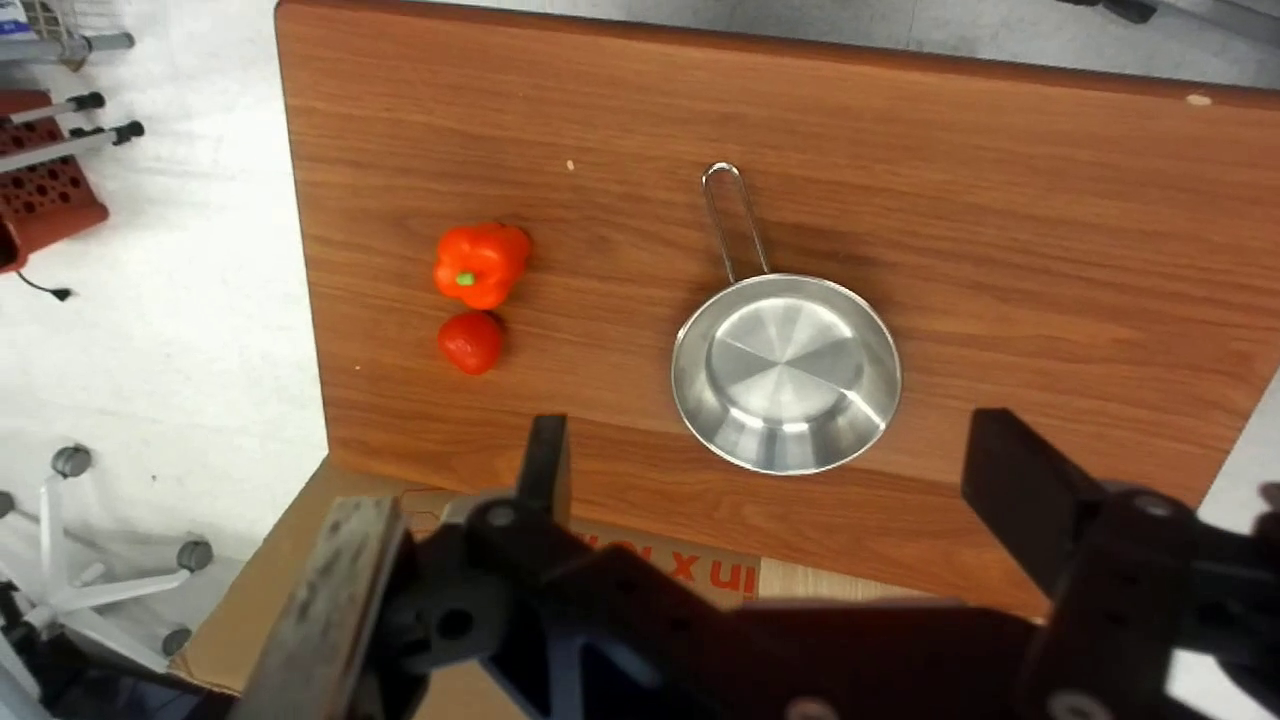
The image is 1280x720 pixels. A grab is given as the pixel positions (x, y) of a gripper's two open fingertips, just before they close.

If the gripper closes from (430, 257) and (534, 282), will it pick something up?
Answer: Yes

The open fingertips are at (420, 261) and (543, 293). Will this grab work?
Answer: Yes

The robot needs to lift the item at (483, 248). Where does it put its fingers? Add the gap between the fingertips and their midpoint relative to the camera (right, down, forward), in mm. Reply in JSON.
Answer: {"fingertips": [[441, 211], [520, 307]], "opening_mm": 71, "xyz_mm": [-93, -59, 433]}

